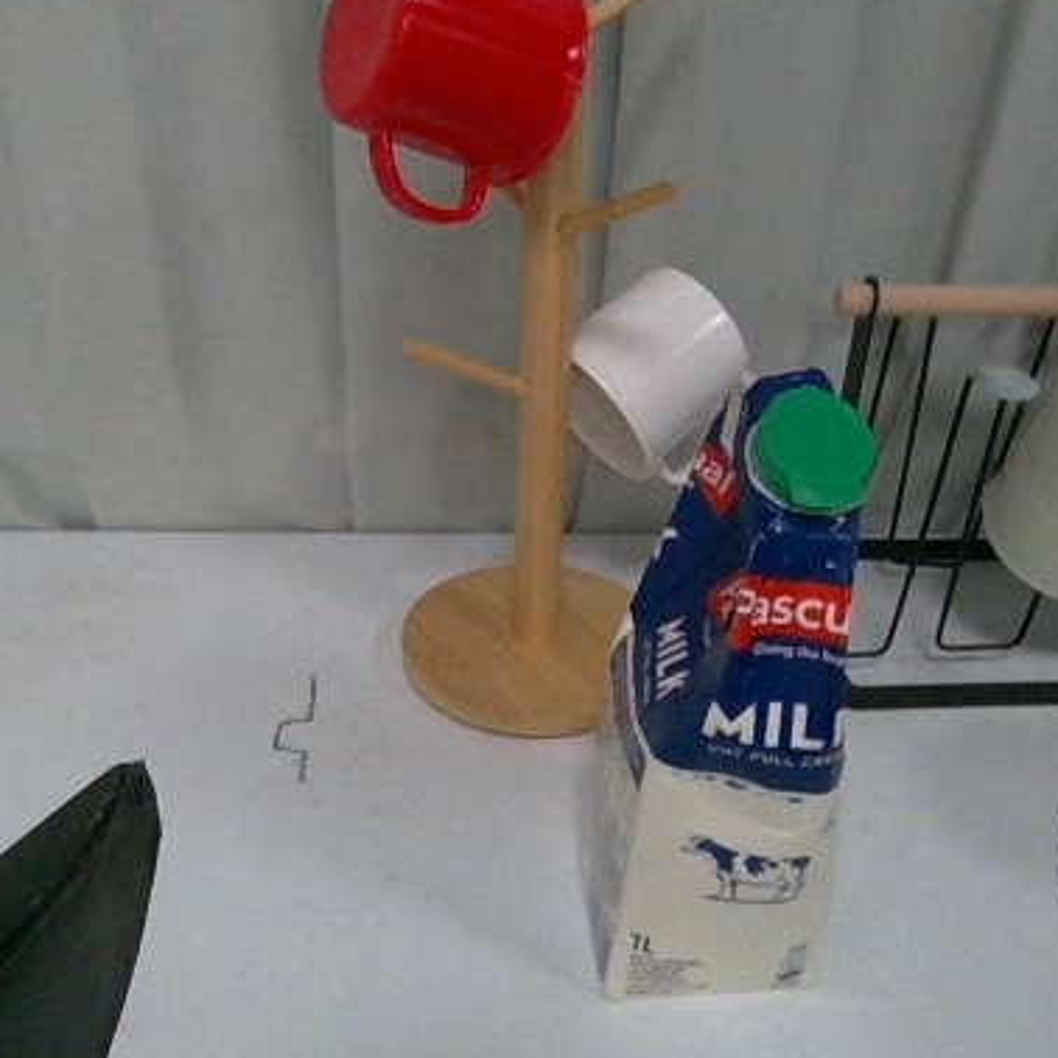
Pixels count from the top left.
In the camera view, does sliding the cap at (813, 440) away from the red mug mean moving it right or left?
Right

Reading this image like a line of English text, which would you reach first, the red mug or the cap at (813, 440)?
The red mug

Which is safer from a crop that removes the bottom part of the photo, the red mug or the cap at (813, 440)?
The red mug

